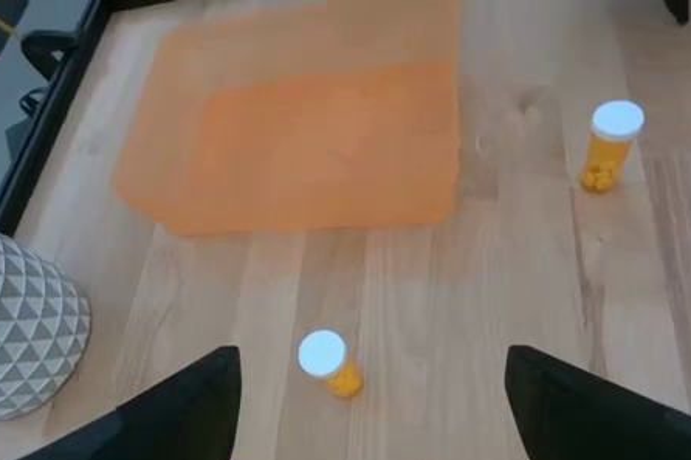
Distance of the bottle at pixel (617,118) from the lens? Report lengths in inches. I'd say 11.4 in.
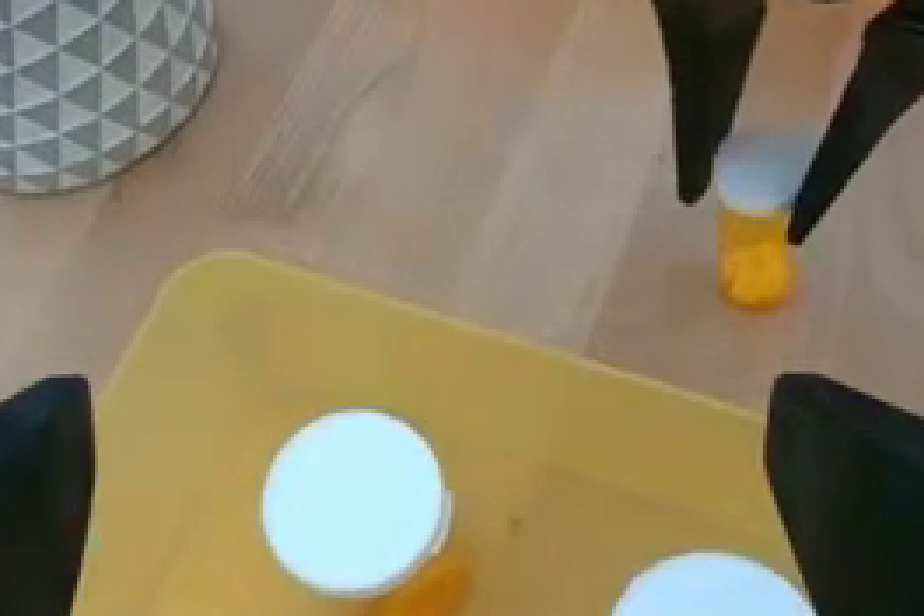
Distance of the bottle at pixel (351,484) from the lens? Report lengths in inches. I'd say 10.6 in.
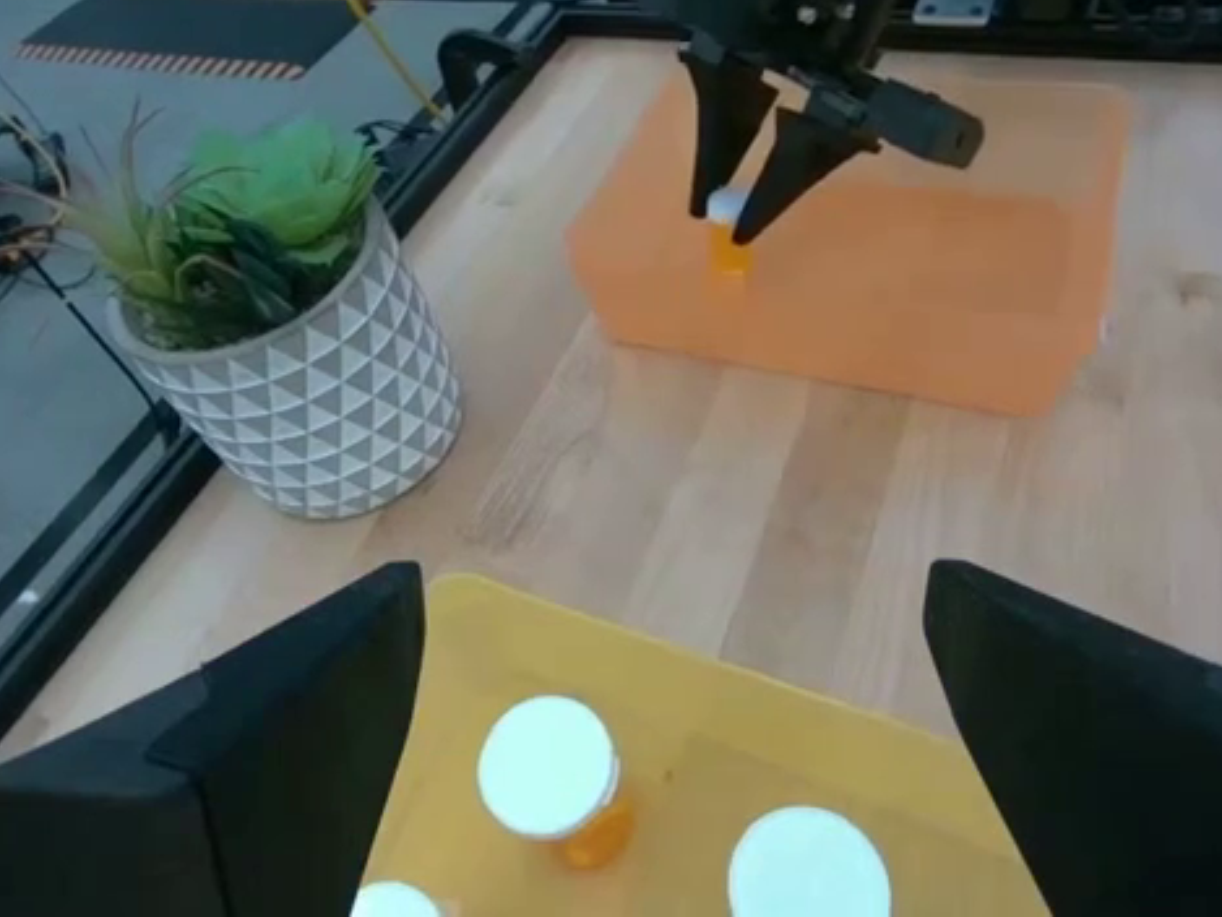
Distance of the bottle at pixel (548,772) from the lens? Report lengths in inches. I'd say 10.6 in.
